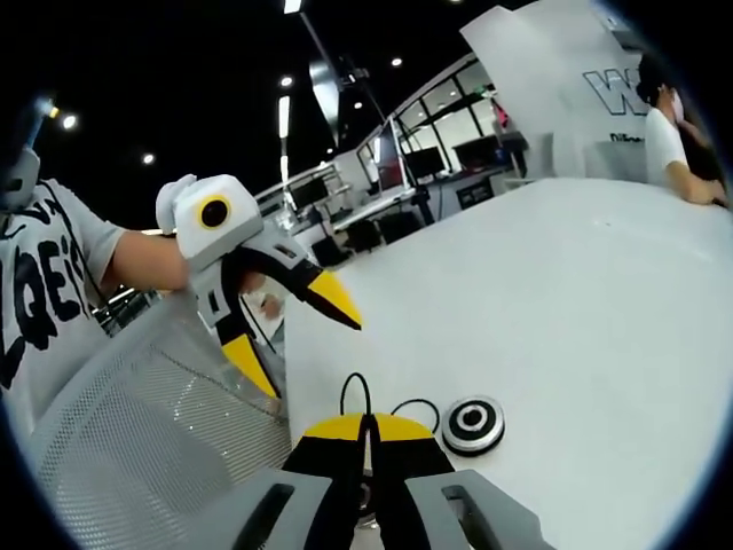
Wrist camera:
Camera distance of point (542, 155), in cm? 122.2 cm
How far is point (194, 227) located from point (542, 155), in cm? 199.4 cm
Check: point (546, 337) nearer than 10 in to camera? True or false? True
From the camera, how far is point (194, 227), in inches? 5.7 in
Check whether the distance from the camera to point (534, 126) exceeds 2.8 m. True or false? False
